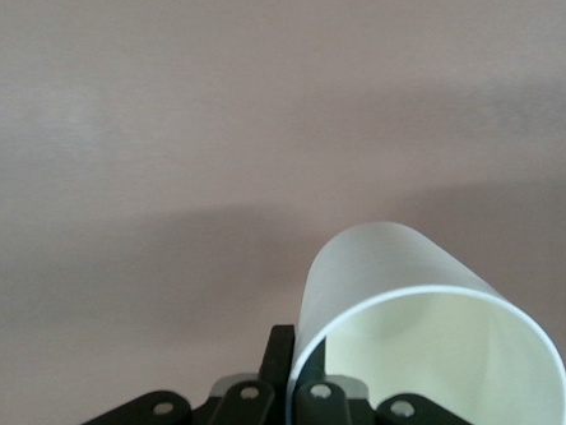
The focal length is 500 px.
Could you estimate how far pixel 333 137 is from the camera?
0.950 ft

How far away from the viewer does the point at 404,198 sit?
29.6cm

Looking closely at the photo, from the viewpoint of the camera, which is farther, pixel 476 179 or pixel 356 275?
pixel 476 179

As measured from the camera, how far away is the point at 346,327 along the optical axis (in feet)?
0.72

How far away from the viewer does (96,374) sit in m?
0.32

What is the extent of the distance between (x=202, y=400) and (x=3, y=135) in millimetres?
197

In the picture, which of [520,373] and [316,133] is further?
[316,133]

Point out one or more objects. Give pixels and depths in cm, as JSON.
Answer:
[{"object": "cup", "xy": [425, 319], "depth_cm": 21.1}]

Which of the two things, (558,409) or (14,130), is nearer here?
(558,409)

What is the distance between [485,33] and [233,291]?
0.22 metres

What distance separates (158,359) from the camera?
1.042ft

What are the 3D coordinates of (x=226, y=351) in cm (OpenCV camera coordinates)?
(-3.4, 8.6, 31.6)

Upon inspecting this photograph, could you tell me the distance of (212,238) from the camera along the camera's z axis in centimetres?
30.3

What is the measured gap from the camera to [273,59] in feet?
0.92

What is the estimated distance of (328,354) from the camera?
0.21 m

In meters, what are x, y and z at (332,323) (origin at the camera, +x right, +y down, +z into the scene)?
(0.013, 0.029, 0.129)

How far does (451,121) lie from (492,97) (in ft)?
0.09

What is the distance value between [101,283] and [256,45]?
0.17 meters
